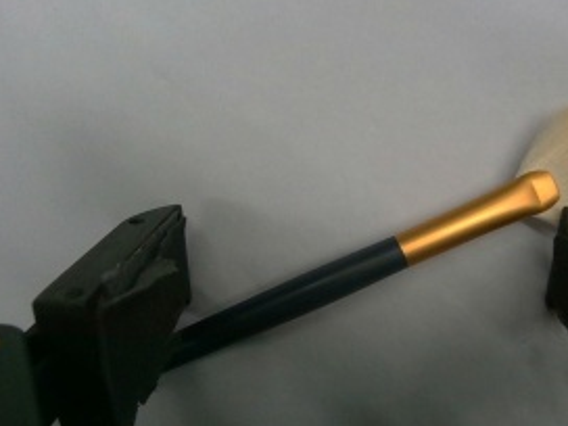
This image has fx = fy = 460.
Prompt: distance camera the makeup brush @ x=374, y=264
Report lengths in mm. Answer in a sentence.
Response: From where the picture was taken, the makeup brush @ x=374, y=264 is about 93 millimeters away.

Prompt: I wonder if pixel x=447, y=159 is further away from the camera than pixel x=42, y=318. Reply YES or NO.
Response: YES.

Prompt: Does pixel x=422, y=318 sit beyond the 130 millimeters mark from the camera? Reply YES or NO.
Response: NO.

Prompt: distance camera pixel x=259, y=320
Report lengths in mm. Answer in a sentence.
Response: Pixel x=259, y=320 is at a depth of 97 millimeters.

